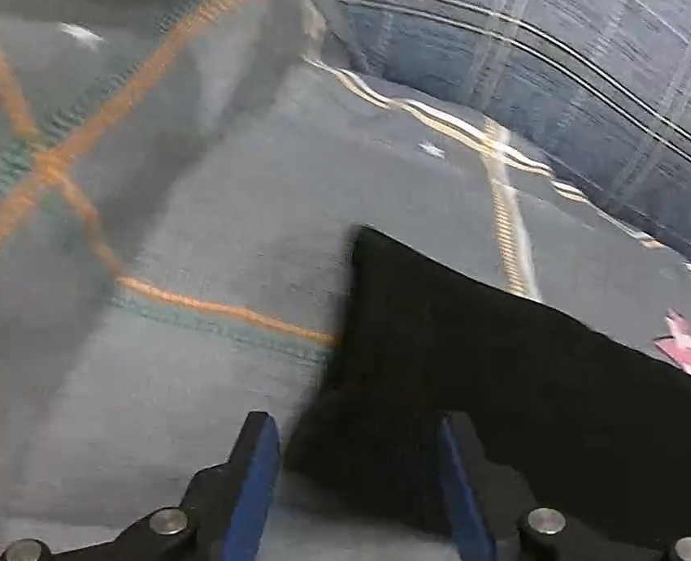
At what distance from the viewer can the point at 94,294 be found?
6.49 inches

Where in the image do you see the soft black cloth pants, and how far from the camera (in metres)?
(565, 424), 0.184 metres

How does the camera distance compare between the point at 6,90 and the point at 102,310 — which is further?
the point at 102,310

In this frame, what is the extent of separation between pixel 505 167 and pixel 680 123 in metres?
0.17

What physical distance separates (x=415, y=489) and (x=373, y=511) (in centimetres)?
1.5

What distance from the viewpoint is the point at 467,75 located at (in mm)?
352

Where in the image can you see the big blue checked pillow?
(646, 18)

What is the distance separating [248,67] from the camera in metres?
0.24

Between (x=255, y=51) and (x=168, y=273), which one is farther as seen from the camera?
(x=255, y=51)

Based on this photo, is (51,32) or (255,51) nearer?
(51,32)

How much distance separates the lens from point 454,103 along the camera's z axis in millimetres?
366

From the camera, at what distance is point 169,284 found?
0.619ft

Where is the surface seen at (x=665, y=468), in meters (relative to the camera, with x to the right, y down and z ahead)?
(0.147, 0.086, 0.185)

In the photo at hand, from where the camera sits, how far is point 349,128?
11.52 inches

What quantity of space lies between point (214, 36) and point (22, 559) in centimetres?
22.3

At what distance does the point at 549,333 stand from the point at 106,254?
0.19m

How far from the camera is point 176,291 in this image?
188mm

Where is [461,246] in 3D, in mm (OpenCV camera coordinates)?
(61, -18, 260)

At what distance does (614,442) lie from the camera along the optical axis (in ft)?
0.61
